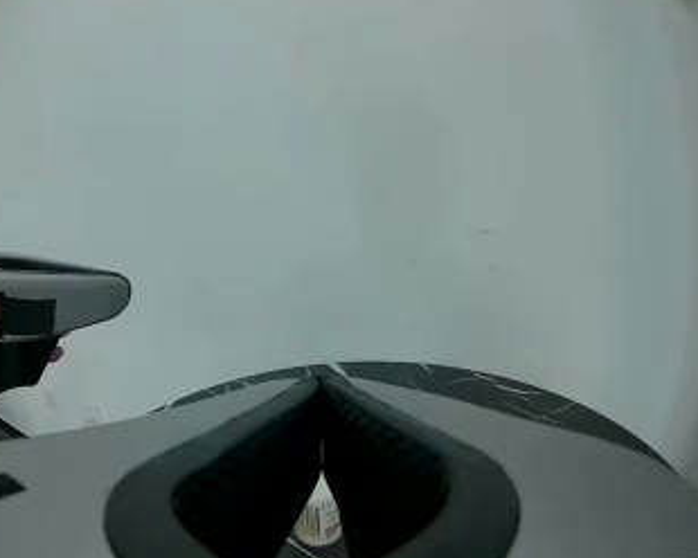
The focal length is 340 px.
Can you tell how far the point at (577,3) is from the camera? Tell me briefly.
About 53.0 cm.
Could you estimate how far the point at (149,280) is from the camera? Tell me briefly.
Around 84.5 cm.
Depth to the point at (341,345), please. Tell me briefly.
Depth: 77.5 cm.
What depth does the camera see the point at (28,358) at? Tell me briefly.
About 14.6 cm.
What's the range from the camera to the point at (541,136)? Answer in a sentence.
The depth is 61.3 cm.
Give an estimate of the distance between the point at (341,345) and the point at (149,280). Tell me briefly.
Somewhere around 54.8 cm.
